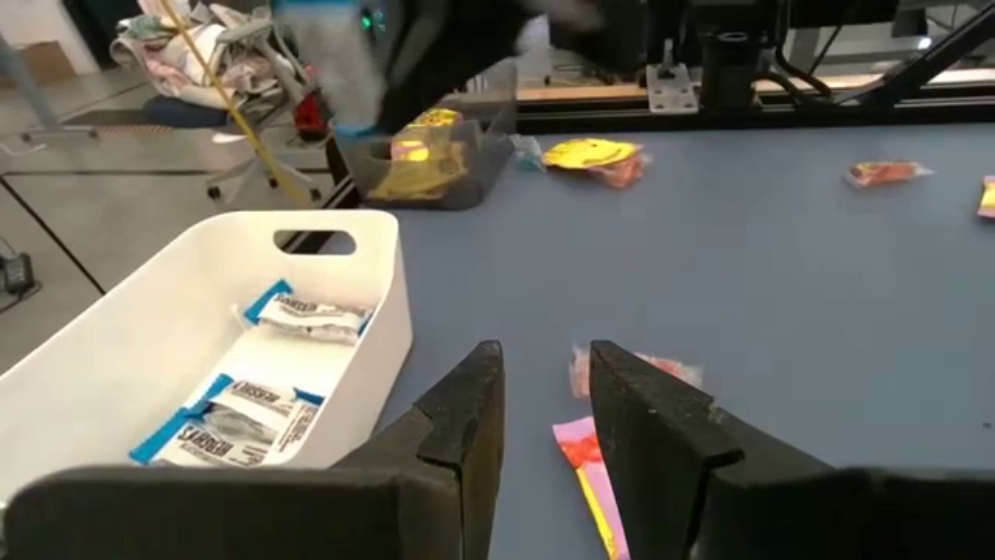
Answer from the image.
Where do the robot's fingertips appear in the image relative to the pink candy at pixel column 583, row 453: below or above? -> Above.
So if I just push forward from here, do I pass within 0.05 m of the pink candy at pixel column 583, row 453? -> Nope.
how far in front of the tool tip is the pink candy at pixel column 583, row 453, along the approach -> Roughly 0.097 m.
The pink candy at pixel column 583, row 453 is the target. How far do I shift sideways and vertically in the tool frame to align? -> 0.028 m right; 0.098 m down.
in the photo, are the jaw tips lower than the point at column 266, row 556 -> Nope.
